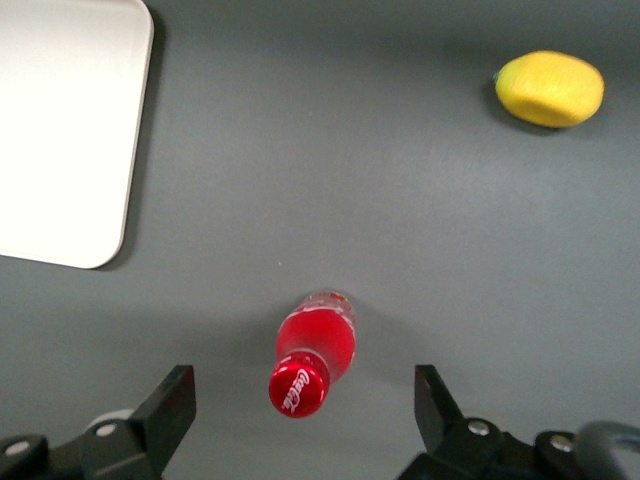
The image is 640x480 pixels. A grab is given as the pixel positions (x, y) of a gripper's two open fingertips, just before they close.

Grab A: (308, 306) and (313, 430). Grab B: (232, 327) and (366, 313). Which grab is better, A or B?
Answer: A

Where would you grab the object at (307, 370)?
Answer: [[275, 340], [342, 375]]

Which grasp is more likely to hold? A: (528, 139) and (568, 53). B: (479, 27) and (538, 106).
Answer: A

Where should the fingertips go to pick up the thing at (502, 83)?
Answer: [[514, 54], [576, 133]]

